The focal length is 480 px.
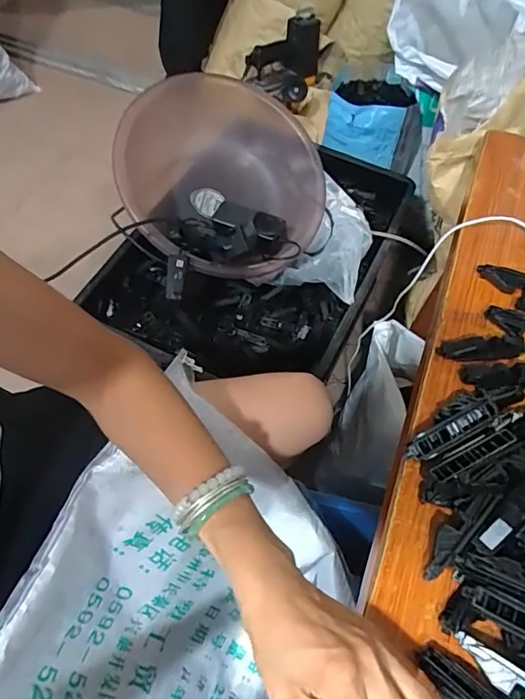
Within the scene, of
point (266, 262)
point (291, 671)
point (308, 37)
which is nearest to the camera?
point (291, 671)

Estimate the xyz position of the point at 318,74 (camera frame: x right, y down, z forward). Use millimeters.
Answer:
(152, -743, 1307)

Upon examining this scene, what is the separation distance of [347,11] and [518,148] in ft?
3.101

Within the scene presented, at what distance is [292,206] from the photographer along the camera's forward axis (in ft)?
3.154

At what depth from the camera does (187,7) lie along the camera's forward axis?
48.85 inches

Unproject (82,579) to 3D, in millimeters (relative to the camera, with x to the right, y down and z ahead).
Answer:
(-158, 202, 424)

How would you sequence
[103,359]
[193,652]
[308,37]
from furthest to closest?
[308,37] > [193,652] > [103,359]

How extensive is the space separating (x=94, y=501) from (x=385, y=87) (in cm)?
99.7

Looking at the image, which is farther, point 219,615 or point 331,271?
point 331,271

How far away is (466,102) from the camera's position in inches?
30.06

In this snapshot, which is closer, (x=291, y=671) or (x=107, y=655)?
(x=291, y=671)

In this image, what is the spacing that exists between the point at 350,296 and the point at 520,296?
35.9 cm

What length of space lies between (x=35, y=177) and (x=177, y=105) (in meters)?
0.645

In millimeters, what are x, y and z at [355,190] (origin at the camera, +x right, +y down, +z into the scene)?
(195, -335, 1022)

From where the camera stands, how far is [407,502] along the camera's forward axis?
0.363 m

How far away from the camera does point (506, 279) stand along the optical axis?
464mm

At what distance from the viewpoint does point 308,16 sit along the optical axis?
1168 mm

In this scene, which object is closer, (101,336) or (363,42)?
(101,336)

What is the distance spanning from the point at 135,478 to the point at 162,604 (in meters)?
0.176

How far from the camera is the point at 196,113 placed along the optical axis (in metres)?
0.933

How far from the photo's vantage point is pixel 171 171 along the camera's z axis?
0.953m

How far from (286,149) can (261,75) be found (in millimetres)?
420

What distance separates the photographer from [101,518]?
43.5 cm
